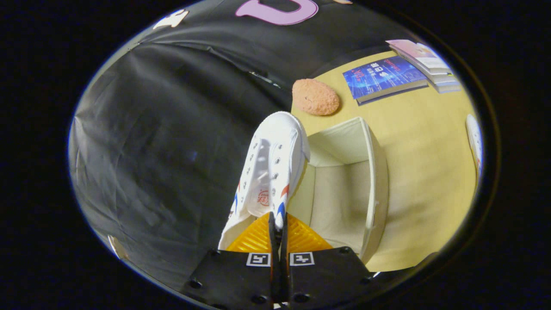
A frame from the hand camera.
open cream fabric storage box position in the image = (373, 172)
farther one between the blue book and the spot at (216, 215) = the spot at (216, 215)
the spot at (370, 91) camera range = 10.6 inches
